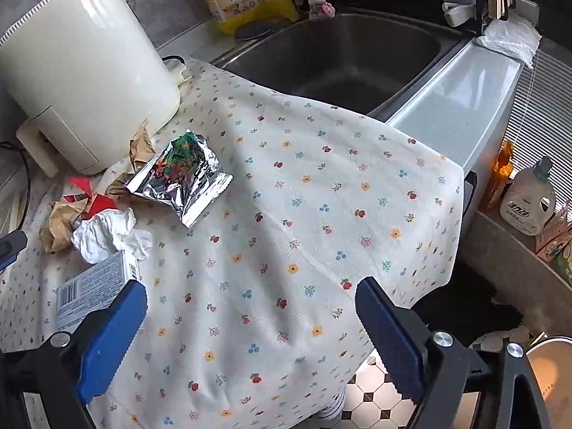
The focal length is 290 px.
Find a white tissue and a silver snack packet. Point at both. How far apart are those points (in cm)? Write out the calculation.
White tissue: at (108, 233), depth ≈ 26.8 cm
Silver snack packet: at (184, 177), depth ≈ 26.7 cm
Difference in the image plane ≈ 9.8 cm
Depth difference = 26.8 - 26.7 = 0.1 cm
Total distance = √(difference in the image plane² + depth difference²) = √(9.8² + 0.1²) = 9.8 cm
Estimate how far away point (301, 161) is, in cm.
25.3
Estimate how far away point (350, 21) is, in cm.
45.9
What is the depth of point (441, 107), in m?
0.248
